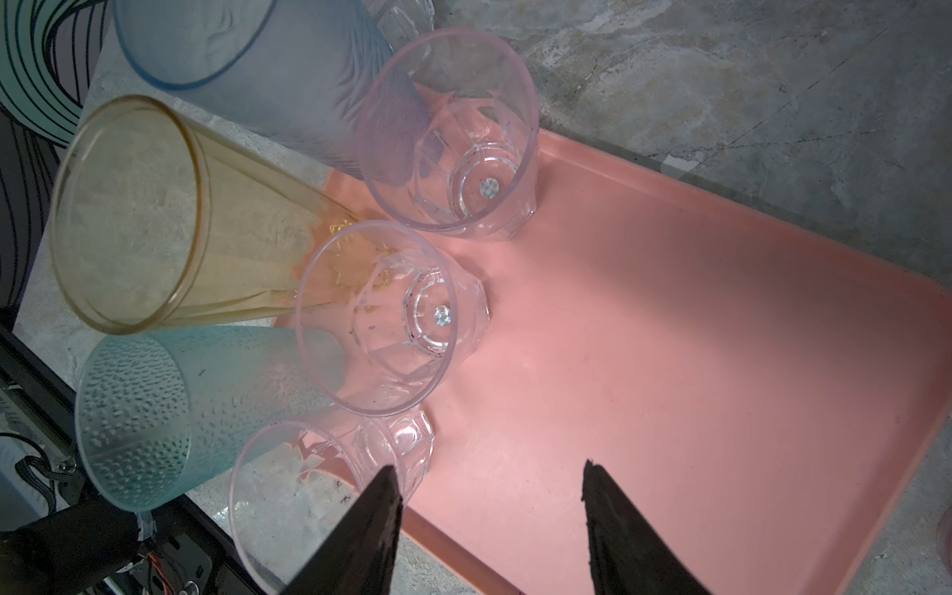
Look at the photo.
the teal tumbler at pixel (171, 413) forward offset from the jaw tips along the approach axis ... 47 mm
left or right from the gripper to the blue-grey tumbler at pixel (247, 66) ... left
